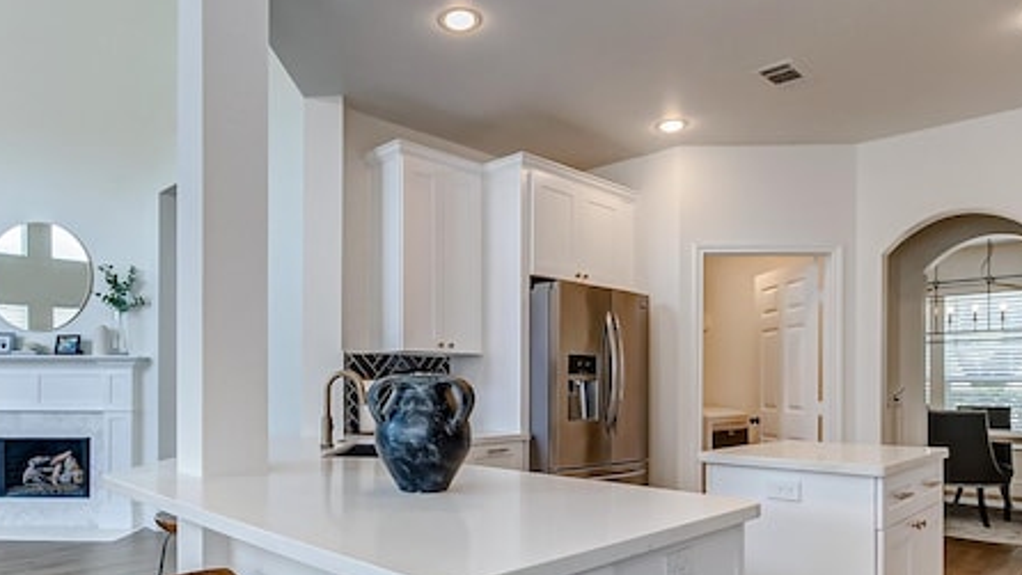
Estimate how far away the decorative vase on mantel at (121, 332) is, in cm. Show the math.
Endpoints: (123, 311), (122, 354)
Actual size: about 36.1 cm
Apparent size = sqrt((123 - 122)^2 + (354 - 311)^2) = 43 px
Focal length: about 700 px
Distance = focal length * actual size / apparent size = 700 * 36.1 / 43 = 587.7 cm
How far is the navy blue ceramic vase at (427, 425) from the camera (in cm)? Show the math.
Endpoints: (423, 372), (423, 493)
Actual size: about 28.6 cm
Apparent size = 493 - 372 = 121 px
Distance = focal length * actual size / apparent size = 700 * 28.6 / 121 = 165.5 cm
